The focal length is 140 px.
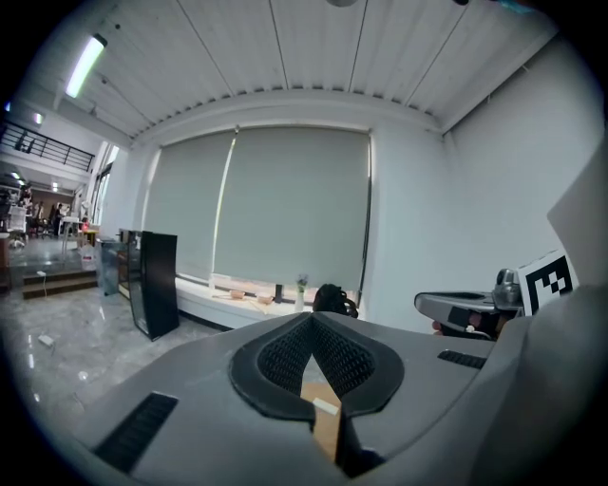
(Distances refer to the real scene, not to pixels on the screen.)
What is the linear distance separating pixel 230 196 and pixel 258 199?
0.38 meters

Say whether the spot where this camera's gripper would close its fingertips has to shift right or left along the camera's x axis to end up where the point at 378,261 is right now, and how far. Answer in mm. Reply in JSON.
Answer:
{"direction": "right", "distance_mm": 645}

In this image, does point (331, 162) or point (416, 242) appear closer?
point (416, 242)

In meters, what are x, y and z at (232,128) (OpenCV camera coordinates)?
(-1.056, -1.579, 1.547)

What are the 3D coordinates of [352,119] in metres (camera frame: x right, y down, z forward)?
(0.514, -1.446, 1.342)

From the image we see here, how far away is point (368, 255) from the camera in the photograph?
147.3 cm

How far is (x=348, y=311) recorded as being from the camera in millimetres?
1350

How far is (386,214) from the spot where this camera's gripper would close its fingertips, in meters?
1.43

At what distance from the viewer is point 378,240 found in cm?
127.7

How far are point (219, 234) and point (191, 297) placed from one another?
2.721 ft

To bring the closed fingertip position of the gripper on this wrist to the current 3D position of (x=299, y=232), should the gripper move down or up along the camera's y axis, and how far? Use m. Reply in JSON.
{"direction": "up", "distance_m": 0.165}

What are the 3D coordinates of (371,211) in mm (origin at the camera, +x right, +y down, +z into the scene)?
(681, -341, 1470)

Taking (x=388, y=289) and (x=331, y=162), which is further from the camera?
(x=331, y=162)

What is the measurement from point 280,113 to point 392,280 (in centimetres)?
224.1

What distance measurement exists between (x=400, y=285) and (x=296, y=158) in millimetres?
1765

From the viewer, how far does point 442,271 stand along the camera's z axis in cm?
123.8

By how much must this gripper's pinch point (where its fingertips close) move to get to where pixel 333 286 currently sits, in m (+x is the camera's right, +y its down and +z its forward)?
(0.238, 0.376, 1.263)

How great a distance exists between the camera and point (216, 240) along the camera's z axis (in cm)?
156.7

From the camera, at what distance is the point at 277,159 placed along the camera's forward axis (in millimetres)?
1532

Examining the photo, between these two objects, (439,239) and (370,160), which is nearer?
(439,239)

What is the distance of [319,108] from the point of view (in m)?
1.30

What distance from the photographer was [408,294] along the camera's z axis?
49.31 inches

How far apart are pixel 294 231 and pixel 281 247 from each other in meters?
0.22

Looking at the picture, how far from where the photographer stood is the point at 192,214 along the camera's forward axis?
1598mm

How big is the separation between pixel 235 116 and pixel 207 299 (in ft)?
7.46
